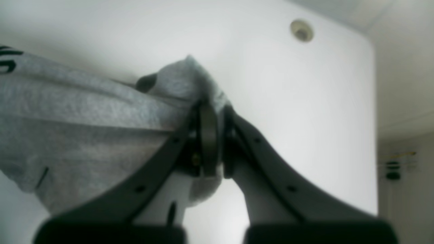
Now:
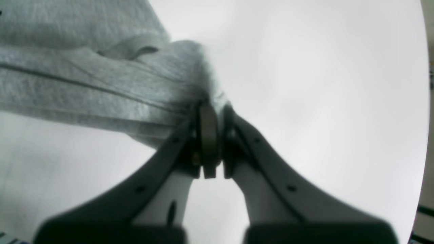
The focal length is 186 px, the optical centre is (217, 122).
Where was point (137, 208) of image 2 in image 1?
on the gripper
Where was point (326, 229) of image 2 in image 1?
on the gripper
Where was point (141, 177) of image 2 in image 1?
on the gripper
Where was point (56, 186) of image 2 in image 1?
out of view
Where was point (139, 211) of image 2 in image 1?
on the gripper
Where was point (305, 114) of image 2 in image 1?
hidden
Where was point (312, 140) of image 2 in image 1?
out of view
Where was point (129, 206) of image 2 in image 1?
on the gripper
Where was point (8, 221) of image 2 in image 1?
out of view
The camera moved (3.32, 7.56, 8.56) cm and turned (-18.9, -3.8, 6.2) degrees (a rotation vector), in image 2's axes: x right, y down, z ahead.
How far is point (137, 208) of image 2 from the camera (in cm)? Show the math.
In image 1: it moves with the camera, so can't triangulate
Depth ≈ 4.9 cm
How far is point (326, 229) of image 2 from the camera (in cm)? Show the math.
In image 1: it moves with the camera, so can't triangulate
Depth ≈ 3.8 cm
